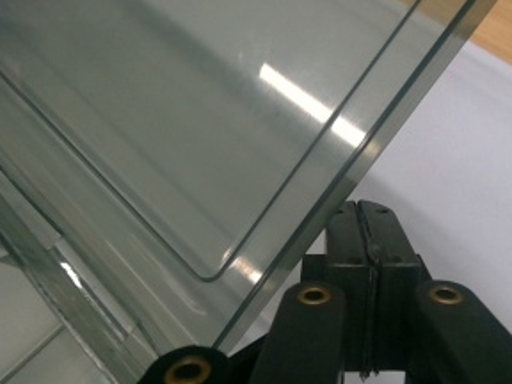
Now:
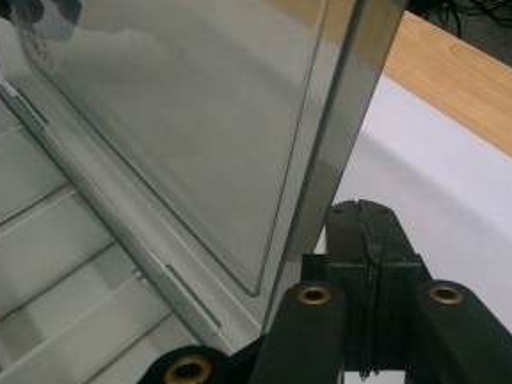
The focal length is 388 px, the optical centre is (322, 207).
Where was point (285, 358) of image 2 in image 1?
on the gripper
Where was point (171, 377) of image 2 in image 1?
on the gripper
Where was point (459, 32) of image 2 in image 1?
out of view
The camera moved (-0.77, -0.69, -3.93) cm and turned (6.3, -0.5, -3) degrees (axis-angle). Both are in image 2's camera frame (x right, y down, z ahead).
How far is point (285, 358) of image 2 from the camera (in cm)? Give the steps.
Same point in image 1: it moves with the camera, so can't triangulate
Depth by eye ~ 5.6 cm
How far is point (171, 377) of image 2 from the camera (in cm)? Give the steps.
Same point in image 1: it moves with the camera, so can't triangulate
Depth by eye ~ 5.5 cm
